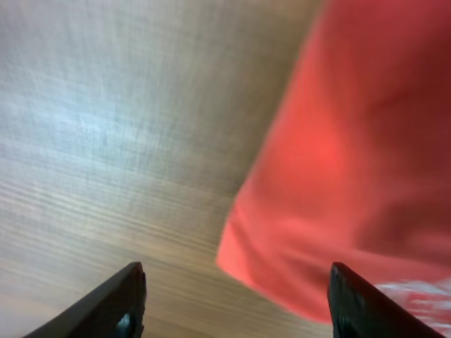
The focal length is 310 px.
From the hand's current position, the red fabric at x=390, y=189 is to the right.
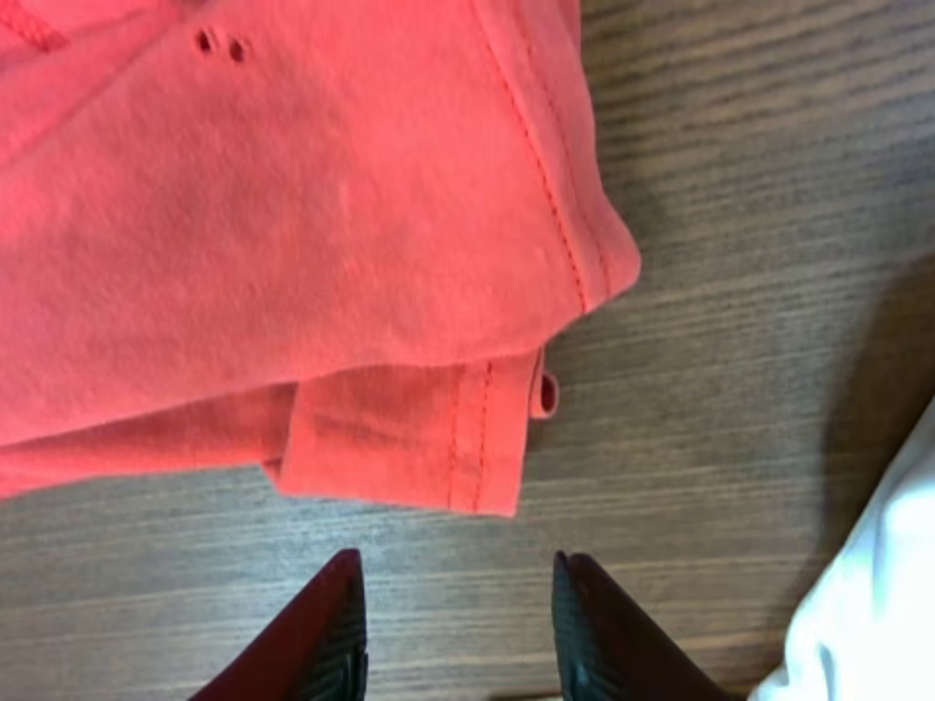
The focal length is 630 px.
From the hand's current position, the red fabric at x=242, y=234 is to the left.
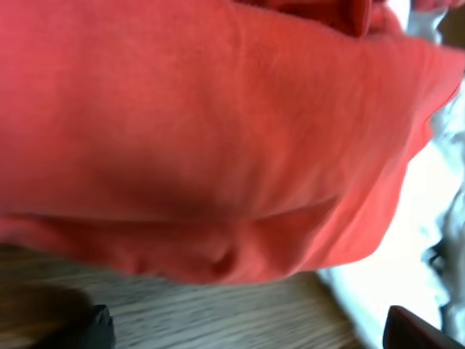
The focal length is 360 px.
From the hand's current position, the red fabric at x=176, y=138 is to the left.
